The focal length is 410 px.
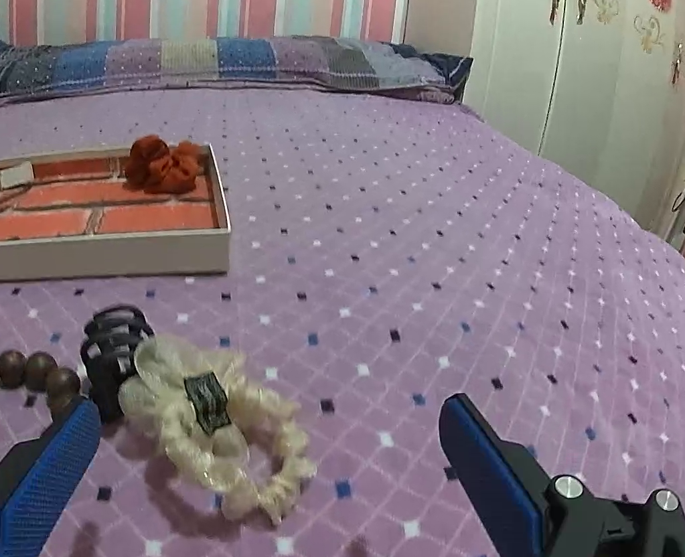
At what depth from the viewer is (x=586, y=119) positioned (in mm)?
1435

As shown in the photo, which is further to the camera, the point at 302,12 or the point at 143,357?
the point at 302,12

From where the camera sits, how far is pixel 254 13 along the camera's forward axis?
147.4 cm

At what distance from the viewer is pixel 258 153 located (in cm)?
55.8

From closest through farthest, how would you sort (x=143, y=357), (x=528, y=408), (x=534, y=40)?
(x=143, y=357) → (x=528, y=408) → (x=534, y=40)

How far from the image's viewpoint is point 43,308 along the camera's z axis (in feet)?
0.733

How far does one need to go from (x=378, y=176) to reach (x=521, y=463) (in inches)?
19.17

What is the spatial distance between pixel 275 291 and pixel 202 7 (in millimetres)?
1680

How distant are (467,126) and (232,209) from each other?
823mm

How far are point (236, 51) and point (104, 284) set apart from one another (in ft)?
3.409

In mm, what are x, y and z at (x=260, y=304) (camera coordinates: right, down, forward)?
(-55, 18, 275)

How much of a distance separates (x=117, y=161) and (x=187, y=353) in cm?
37.7

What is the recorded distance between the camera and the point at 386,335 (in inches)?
10.38

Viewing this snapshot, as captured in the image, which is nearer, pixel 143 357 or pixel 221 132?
pixel 143 357

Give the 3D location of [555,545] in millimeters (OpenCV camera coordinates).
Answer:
(40, 46, 55)

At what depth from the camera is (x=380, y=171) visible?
0.559 meters

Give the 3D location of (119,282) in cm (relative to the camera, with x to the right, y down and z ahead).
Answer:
(-15.8, 0.3, 26.6)

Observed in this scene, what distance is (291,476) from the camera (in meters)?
0.157

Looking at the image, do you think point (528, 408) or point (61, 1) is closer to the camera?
point (528, 408)

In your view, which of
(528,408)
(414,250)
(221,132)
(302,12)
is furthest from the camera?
(302,12)

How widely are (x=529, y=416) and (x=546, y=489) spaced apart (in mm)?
166

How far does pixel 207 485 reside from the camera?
0.122 meters

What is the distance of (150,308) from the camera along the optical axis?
25.1 centimetres
